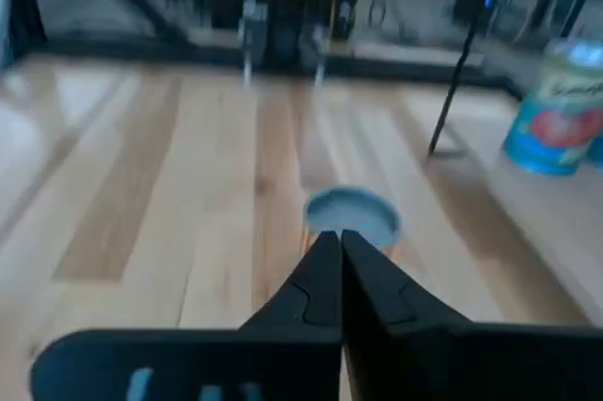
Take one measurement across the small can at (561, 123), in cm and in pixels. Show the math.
Actual size ≈ 11.7 cm
Edges: (540, 172), (598, 43)
Apparent size = √((598 − 540)² + (172 − 43)²) = 141 px
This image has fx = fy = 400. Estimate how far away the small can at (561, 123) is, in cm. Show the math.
Depth = focal length × actual size ÷ apparent size = 400 × 11.7 ÷ 141 = 33.2 cm
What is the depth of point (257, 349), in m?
0.04
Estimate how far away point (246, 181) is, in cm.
37.8
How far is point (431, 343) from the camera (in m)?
0.05
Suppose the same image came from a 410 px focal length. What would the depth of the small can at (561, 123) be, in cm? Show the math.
Depth = focal length × actual size ÷ apparent size = 410 × 11.7 ÷ 141 = 34.0 cm
